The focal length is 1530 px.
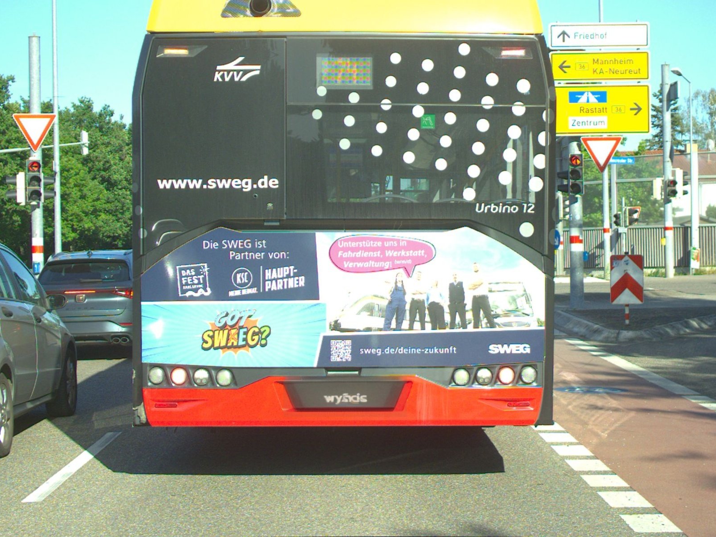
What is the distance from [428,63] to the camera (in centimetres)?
896

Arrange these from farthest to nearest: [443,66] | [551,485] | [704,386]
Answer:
[704,386], [551,485], [443,66]

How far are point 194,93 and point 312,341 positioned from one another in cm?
161

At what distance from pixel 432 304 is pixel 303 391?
3.03 feet

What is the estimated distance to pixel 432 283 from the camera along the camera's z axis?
9.04 m

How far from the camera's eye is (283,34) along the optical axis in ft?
29.6

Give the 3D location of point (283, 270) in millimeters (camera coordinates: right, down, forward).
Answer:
(-438, 13, 9043)

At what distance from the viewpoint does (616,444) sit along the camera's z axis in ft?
37.6

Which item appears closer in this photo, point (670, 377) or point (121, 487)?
point (121, 487)

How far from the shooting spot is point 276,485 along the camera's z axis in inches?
374

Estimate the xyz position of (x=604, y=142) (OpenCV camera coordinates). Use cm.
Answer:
(493, -250, 3062)

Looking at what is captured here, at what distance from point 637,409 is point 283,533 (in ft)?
21.0

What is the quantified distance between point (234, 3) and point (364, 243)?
1621 millimetres

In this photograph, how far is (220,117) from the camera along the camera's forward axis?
904 cm

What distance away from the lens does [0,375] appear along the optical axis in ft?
34.7

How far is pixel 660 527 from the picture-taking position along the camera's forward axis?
8.21m

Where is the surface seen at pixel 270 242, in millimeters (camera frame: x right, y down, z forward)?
(-521, -151, 9101)

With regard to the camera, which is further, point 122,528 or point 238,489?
point 238,489

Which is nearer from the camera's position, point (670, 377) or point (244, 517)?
point (244, 517)

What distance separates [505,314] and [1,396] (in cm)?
367

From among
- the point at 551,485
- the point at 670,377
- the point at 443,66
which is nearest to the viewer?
the point at 443,66

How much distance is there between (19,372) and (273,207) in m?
3.15

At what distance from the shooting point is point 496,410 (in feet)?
29.9
